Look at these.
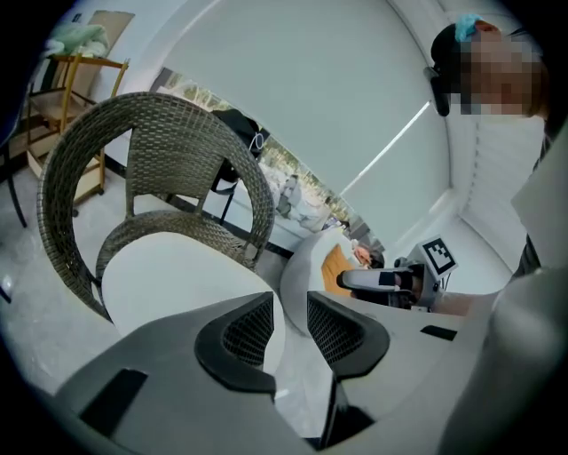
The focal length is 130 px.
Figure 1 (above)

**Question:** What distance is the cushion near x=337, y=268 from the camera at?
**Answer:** The camera is separated from the cushion near x=337, y=268 by 98.1 cm.

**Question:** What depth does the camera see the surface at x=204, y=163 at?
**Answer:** By my estimate, the surface at x=204, y=163 is 35.8 cm from the camera.

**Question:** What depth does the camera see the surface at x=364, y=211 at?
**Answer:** In camera coordinates, the surface at x=364, y=211 has a depth of 138.3 cm.

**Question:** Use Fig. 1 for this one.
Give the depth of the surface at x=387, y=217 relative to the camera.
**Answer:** The distance from the camera to the surface at x=387, y=217 is 151.9 cm.

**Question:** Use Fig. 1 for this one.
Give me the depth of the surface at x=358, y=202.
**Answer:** The scene depth at the surface at x=358, y=202 is 128.4 cm.

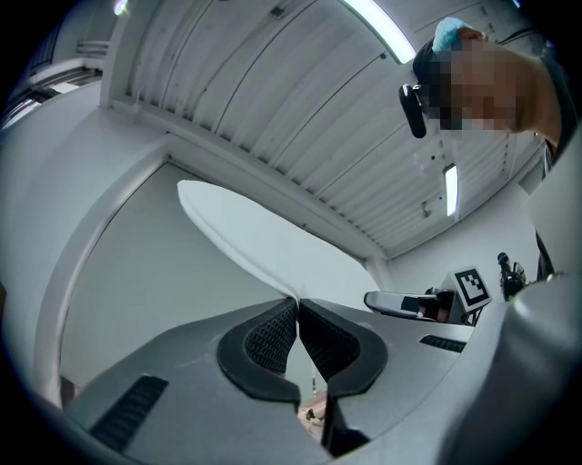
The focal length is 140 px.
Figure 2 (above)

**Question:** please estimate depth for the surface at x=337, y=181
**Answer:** From the lens, the surface at x=337, y=181 is about 165.8 cm away.

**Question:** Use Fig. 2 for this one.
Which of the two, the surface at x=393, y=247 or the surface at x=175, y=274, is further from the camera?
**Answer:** Of the surface at x=393, y=247 and the surface at x=175, y=274, the camera is farther from the surface at x=393, y=247.

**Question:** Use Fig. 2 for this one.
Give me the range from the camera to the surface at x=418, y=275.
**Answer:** The estimated depth of the surface at x=418, y=275 from the camera is 230.8 cm.

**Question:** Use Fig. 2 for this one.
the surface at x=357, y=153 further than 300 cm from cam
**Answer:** No

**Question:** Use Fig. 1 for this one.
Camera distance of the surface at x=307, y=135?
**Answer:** The distance from the camera to the surface at x=307, y=135 comes out to 83.6 cm.

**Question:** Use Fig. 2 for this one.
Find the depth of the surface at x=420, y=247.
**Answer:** Looking through the camera, the surface at x=420, y=247 is about 248.3 cm away.

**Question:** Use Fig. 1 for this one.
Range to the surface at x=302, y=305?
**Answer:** The scene depth at the surface at x=302, y=305 is 71.8 cm.

